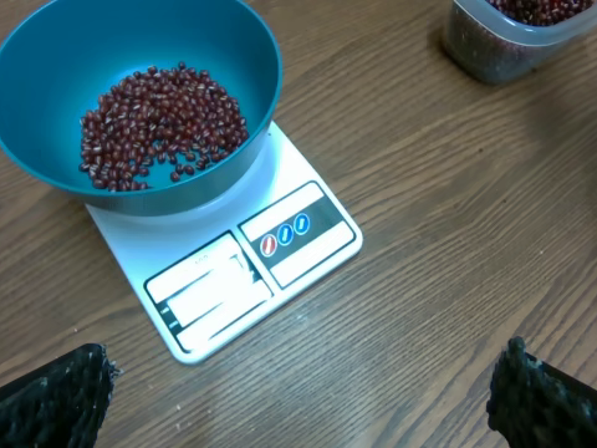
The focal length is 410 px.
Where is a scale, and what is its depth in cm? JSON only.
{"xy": [220, 260], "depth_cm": 27.4}
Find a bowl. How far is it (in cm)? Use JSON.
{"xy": [85, 41], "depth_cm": 27.7}
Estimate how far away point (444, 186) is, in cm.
33.4
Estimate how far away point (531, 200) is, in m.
0.332
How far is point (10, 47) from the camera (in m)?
0.236
